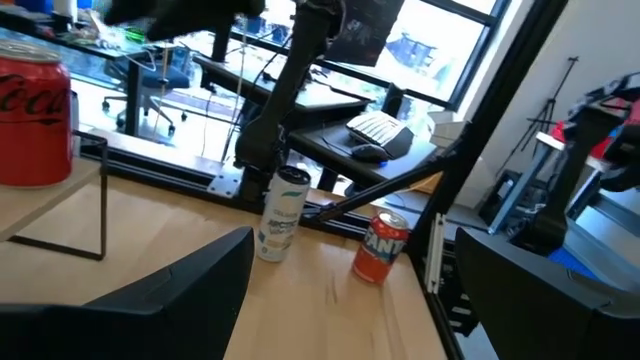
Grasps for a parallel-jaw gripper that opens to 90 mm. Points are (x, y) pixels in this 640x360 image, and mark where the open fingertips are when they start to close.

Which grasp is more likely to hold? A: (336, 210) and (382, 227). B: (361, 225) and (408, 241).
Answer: B

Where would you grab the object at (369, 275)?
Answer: [[364, 222], [409, 245]]

